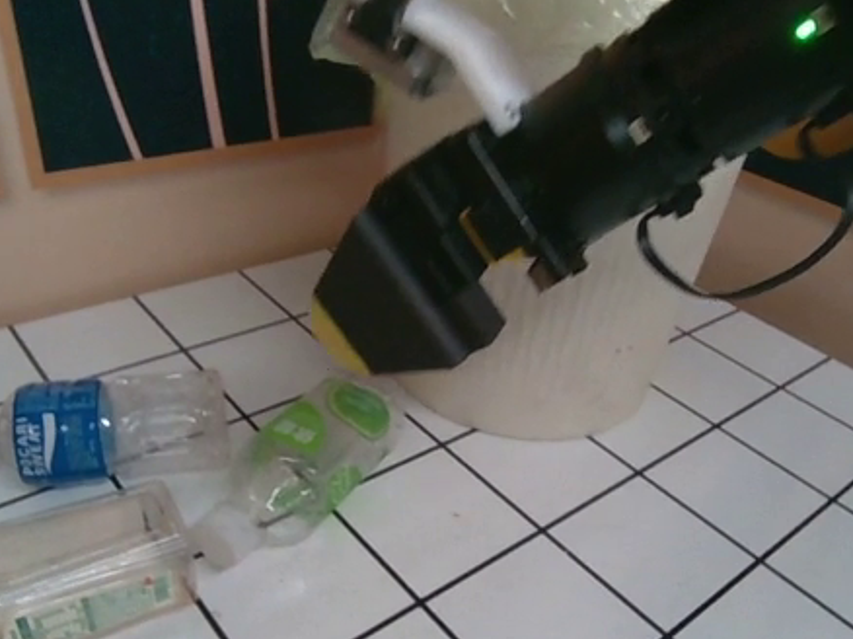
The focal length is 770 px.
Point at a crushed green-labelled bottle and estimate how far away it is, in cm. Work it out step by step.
Pixel: (302, 464)
Edge pixels: (208, 559), (379, 388)
Size in the image = √((379 - 208)² + (559 - 388)²) = 242 px
Actual size ≈ 14.9 cm
Depth = focal length × actual size / size in the image = 770 × 14.9 / 242 = 47.4 cm
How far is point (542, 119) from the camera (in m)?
0.26
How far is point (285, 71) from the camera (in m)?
0.66
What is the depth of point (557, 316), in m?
0.48
